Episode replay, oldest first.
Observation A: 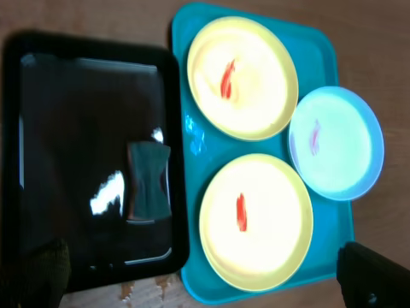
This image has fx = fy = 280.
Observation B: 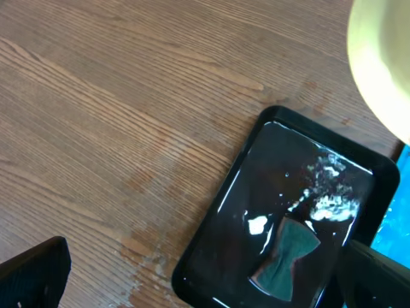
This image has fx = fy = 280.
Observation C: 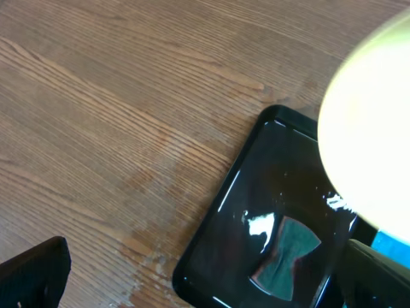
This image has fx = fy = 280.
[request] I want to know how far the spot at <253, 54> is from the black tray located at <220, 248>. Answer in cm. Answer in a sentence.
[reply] The distance of the spot at <253, 54> from the black tray located at <220, 248> is about 28.8 cm.
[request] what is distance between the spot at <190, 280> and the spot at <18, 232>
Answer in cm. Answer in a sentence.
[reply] The real-world distance between the spot at <190, 280> and the spot at <18, 232> is approximately 25.6 cm.
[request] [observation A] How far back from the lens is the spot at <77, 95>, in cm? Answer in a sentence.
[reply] The image puts the spot at <77, 95> at a depth of 33.4 cm.
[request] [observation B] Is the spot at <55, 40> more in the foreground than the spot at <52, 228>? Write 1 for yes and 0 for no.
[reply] 0
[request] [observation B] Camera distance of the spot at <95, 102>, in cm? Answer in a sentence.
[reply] By my estimate, the spot at <95, 102> is 42.6 cm from the camera.
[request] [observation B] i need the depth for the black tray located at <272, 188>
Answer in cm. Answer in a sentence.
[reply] By my estimate, the black tray located at <272, 188> is 37.9 cm from the camera.
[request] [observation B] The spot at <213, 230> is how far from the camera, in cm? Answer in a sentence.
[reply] The depth of the spot at <213, 230> is 37.3 cm.
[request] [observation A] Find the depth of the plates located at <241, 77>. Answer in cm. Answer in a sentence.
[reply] Along the camera's viewing axis, the plates located at <241, 77> are 42.5 cm out.
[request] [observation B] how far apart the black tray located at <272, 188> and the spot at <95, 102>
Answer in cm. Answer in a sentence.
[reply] The 3D distance between the black tray located at <272, 188> and the spot at <95, 102> comes to 29.3 cm.
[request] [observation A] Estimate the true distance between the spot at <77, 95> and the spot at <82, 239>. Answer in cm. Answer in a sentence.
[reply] The distance separating the spot at <77, 95> and the spot at <82, 239> is roughly 17.0 cm.
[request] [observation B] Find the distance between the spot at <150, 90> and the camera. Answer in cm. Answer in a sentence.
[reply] From where the picture was taken, the spot at <150, 90> is about 42.4 cm away.
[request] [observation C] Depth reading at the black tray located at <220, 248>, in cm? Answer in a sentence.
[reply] The black tray located at <220, 248> appears at a camera distance of 36.8 cm.
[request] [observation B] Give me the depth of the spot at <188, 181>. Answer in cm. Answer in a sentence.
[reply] The camera is separated from the spot at <188, 181> by 39.1 cm.
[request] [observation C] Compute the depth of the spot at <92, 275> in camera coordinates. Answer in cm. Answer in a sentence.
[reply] From the lens, the spot at <92, 275> is about 37.3 cm away.
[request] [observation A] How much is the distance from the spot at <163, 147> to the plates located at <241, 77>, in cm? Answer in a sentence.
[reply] The direct distance between the spot at <163, 147> and the plates located at <241, 77> works out to 17.6 cm.
